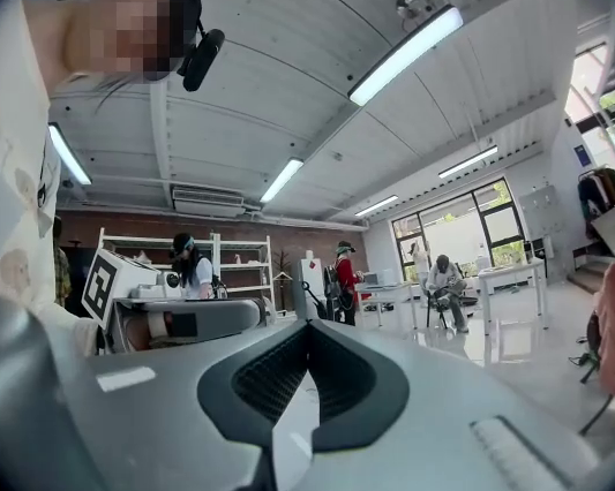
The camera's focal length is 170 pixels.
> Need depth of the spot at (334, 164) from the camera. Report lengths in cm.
276.4cm
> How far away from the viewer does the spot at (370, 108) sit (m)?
1.677m
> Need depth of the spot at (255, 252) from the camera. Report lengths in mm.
3885mm
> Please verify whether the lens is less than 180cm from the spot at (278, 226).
no
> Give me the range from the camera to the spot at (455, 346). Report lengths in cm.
149.6cm
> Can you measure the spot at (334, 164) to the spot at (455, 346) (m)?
3.110m
